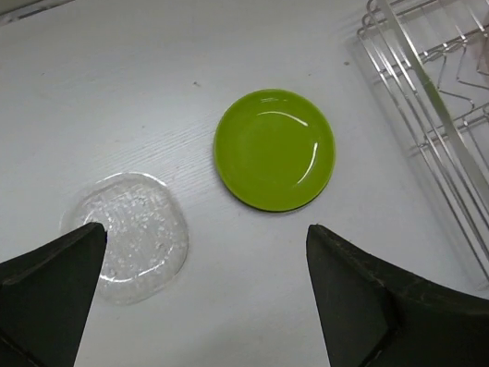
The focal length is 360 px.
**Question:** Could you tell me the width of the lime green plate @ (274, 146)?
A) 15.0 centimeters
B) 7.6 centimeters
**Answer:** A

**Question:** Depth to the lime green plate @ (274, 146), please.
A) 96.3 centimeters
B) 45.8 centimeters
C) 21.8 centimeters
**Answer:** B

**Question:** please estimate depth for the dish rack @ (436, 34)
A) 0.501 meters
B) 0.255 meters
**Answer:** A

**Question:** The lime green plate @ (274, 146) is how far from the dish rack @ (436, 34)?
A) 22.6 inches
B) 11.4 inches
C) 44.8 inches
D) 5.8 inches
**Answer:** B

